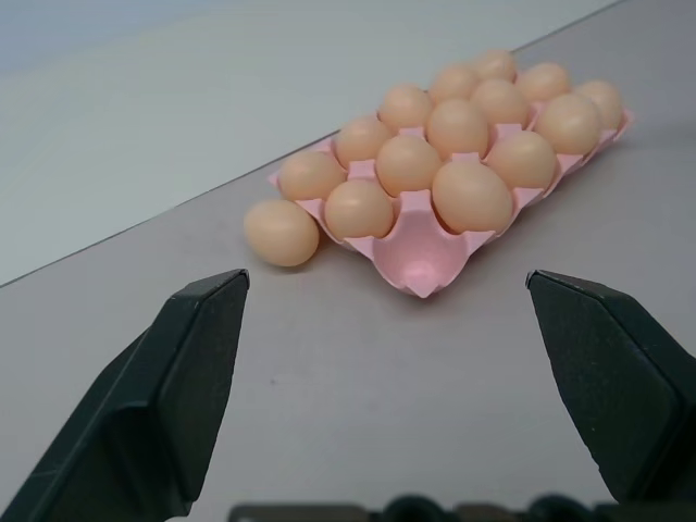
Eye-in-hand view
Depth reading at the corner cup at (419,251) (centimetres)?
23.5
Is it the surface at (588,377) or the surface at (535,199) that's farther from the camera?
surface at (535,199)
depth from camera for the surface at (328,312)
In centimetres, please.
23.0
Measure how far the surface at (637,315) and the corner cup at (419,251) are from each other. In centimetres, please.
16.3
